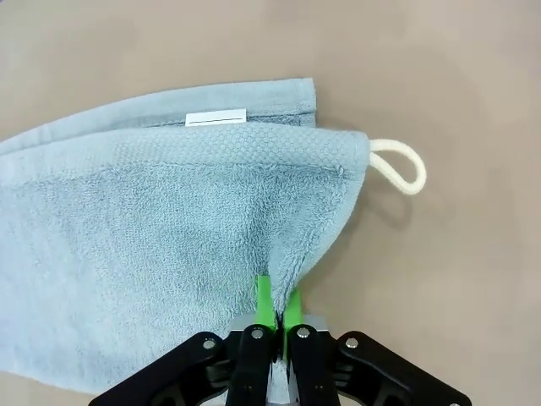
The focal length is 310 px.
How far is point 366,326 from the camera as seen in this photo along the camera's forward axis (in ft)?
0.55

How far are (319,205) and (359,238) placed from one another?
37mm

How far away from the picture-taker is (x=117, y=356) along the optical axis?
6.46 inches

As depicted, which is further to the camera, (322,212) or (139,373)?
(322,212)

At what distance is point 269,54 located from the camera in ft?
0.47

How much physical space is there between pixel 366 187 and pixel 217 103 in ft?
0.28

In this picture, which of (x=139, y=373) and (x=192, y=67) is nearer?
(x=139, y=373)

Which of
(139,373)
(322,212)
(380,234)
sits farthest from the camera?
(380,234)

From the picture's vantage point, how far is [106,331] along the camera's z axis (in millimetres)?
164

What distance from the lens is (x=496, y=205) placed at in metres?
0.15

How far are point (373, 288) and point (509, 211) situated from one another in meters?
0.10

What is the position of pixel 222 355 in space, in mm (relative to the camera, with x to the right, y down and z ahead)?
(-18, 52, 101)

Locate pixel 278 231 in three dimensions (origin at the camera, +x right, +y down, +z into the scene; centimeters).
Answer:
(0.3, 1.0, 14.4)

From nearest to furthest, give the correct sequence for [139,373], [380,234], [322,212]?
1. [139,373]
2. [322,212]
3. [380,234]

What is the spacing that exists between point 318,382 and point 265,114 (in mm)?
117

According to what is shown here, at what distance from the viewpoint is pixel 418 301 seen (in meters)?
0.17

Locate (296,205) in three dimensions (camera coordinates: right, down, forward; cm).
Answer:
(1.1, -0.2, 14.0)

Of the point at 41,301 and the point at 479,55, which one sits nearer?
the point at 479,55

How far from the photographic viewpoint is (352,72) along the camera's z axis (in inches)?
5.72

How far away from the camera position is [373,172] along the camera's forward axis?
0.15 metres

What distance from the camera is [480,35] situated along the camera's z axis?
139mm

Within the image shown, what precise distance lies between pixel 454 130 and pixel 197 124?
0.14 m

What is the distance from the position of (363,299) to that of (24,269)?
22.4cm
